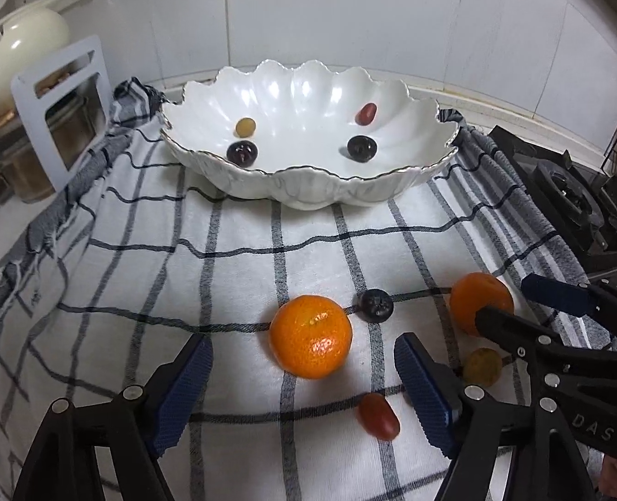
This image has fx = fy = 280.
i need the depth for the surface at (409, 311) Answer: 18.0 cm.
i need the depth for the surface at (243, 237) Answer: 21.2 cm.
i need the depth for the surface at (153, 178) Answer: 26.0 cm.
i need the depth for the surface at (309, 255) Answer: 20.5 cm.
